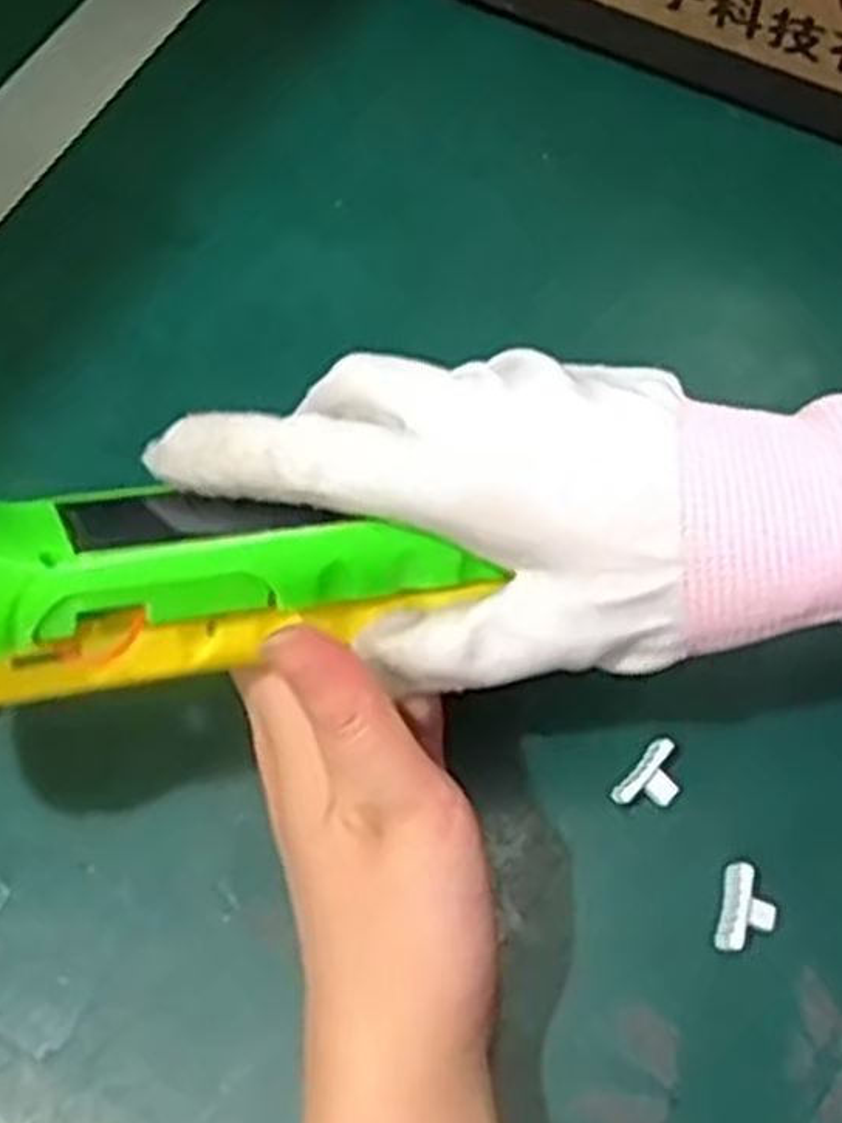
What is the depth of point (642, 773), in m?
0.31
